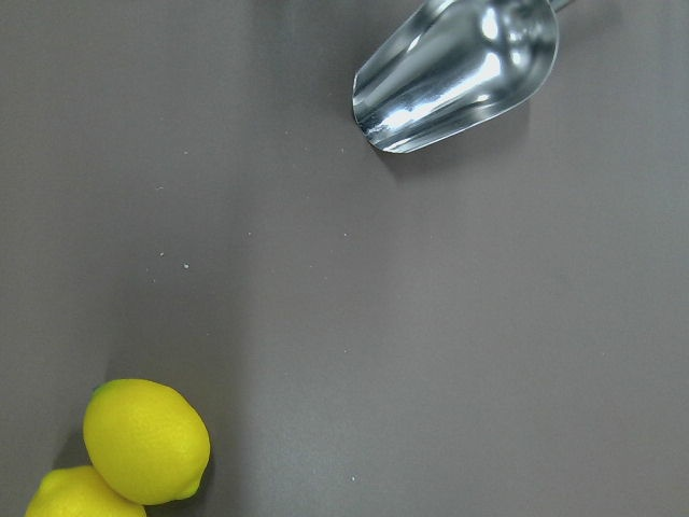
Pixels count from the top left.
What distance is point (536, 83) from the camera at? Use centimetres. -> 34.3 cm
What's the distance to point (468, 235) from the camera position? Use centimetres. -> 37.7 cm
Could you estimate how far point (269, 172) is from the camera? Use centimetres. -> 36.8 cm
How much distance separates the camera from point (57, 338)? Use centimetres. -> 35.8 cm
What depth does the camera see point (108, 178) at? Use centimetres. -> 36.1 cm
